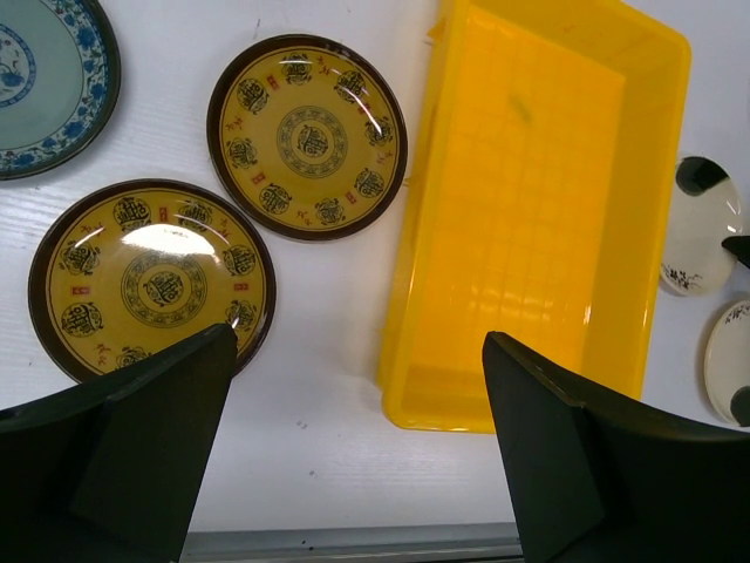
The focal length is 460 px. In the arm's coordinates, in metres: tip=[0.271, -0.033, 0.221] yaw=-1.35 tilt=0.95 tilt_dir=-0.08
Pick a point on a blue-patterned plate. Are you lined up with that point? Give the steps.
Blue-patterned plate: at (59, 46)
Going straight down, the gripper lands at: (263, 310)
Error right in the image ≈ -0.129 m
Error up in the image ≈ 0.169 m
Image right, in the arm's axes = (cos(yaw), sin(yaw)) = (cos(-1.35), sin(-1.35)) = (0.219, -0.976)
Image up, in the arm's axes = (-sin(yaw), cos(yaw)) = (0.976, 0.219)
Move = error right × image right + error up × image up = -0.129 × (0.219, -0.976) + 0.169 × (0.976, 0.219) = (0.137, 0.163) m
Goal = tip + move = (0.271, -0.033) + (0.137, 0.163) = (0.408, 0.130) m
Length of the move = √(0.137² + 0.163²) = 0.213 m
Lined up (within 0.02 m)? 0.213 ≥ 0.02, so no
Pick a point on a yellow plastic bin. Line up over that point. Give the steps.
Yellow plastic bin: at (540, 184)
Going straight down, the gripper lands at: (263, 310)
Error right in the image ≈ 0.256 m
Error up in the image ≈ 0.115 m
Image right, in the arm's axes = (cos(yaw), sin(yaw)) = (cos(-1.35), sin(-1.35)) = (0.219, -0.976)
Image up, in the arm's axes = (-sin(yaw), cos(yaw)) = (0.976, 0.219)
Move = error right × image right + error up × image up = 0.256 × (0.219, -0.976) + 0.115 × (0.976, 0.219) = (0.168, -0.225) m
Goal = tip + move = (0.271, -0.033) + (0.168, -0.225) = (0.439, -0.258) m
Length of the move = √(0.168² + (-0.225)²) = 0.281 m
Lined up before the move (within 0.02 m)? 0.281 ≥ 0.02, so no
